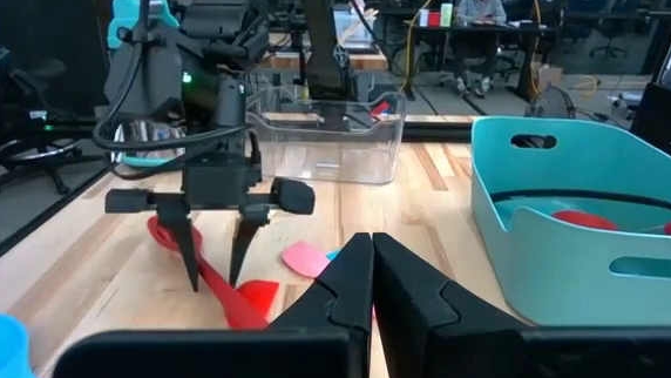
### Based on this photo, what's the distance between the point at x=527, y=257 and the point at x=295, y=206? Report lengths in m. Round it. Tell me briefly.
About 0.21 metres.

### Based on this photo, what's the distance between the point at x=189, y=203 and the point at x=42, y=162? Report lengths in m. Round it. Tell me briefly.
About 2.67 metres.

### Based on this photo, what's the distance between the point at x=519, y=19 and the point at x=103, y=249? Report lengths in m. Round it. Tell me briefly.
About 4.41 metres.

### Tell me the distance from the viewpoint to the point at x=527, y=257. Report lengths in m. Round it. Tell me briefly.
Close to 0.31 metres.

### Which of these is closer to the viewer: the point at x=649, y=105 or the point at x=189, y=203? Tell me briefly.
The point at x=189, y=203, I think.

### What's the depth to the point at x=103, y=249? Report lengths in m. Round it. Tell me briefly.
0.44 metres.

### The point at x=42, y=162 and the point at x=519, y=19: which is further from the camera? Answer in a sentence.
The point at x=519, y=19 is the farther one.

